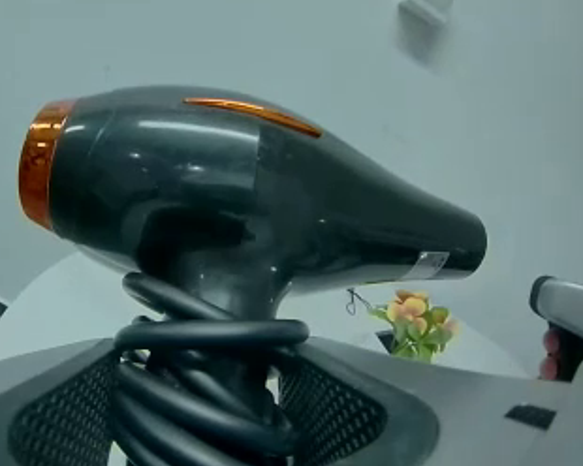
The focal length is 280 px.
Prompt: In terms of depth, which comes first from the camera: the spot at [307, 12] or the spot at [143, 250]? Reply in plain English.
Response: The spot at [143, 250] is closest.

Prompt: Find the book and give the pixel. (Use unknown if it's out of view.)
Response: unknown

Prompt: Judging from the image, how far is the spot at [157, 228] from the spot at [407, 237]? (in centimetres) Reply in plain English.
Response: Roughly 9 centimetres.

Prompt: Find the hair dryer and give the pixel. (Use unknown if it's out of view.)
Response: [230, 188]

